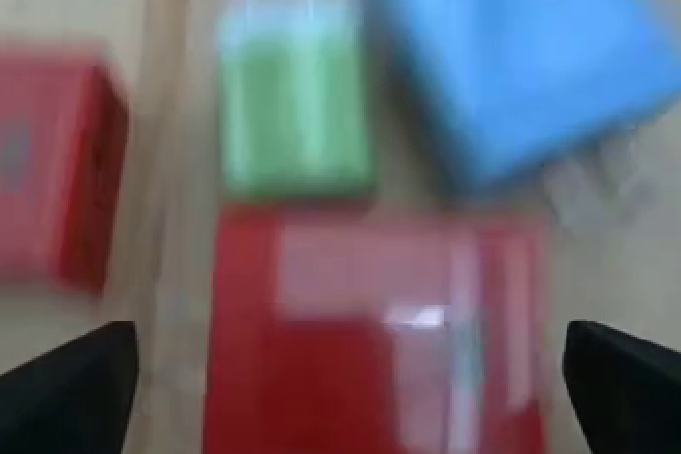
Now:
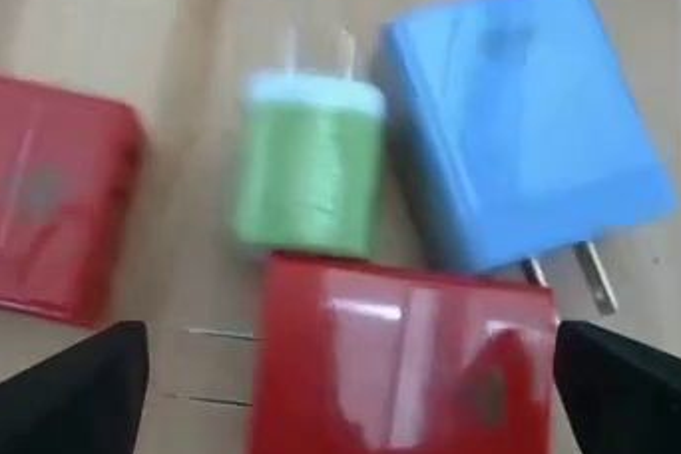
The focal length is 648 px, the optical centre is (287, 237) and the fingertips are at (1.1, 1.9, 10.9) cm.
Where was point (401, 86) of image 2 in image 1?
out of view
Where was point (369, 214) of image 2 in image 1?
[365, 139]
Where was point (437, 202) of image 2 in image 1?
[434, 116]
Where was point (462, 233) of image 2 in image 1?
[464, 145]
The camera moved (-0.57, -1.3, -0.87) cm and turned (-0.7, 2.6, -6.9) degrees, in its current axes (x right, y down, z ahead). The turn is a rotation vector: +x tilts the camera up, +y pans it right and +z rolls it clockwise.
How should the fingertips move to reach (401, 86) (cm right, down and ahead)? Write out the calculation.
Same point in image 1: out of view, so can't triangulate
Estimated depth ≈ 12.8 cm
Right of the camera = (x - centre x) · depth / focal length = (401 - 287) · 12.8 / 648 = 2.3 cm
Down from the camera = (y - centre y) · depth / focal length = (86 - 237) · 12.8 / 648 = -3.0 cm
Offset = (right, down, depth) - fingertips = (2.3, -3.0, 12.8) - (1.1, 1.9, 10.9) = (1.2, -4.9, 1.9) cm
Is that point where the fingertips would close? no
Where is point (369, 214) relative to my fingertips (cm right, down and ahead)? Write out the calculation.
Same point in image 1: (365, 139)
Lens distortion: small
Corrected for the turn = (365, 139) rotated by (0.7, -2.6, 6.9) degrees = (347, 140)
Disparity in y = 140 - 214 = -74 px
Pixels from centre = 140 - 237 = -97 px
Depth = (focal length · move down - pixels from centre · move ahead) / disparity = (648 · (-1.3) - (-97) · (-0.87)) / (-74) = (-842.4 - 84.39) / (-74) = -926.79 / (-74) = 12.5 cm
Right of the camera = (x - centre x) · depth / focal length = (369 - 287) · 12.5 / 648 = 1.6 cm
Down from the camera = (y - centre y) · depth / focal length = (214 - 237) · 12.5 / 648 = -0.4 cm
Offset = (right, down, depth) - fingertips = (1.6, -0.4, 12.5) - (1.1, 1.9, 10.9) = (0.5, -2.3, 1.6) cm
Is that point where the fingertips would close? no
